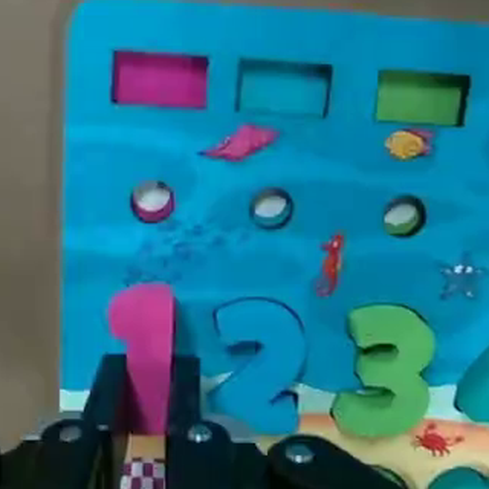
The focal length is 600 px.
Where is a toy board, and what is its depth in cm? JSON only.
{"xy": [398, 223], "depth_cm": 16.4}
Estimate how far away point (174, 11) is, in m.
0.150
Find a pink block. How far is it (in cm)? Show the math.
Position in the image: (142, 309)
Edges: (141, 284), (141, 433)
Span in the image = 433 - 284 = 149 px
True span ≈ 3.9 cm
Depth = focal length · true span / span in the image = 600 · 3.9 / 149 = 15.7 cm
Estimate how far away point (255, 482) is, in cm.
10.2
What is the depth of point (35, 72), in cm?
15.8
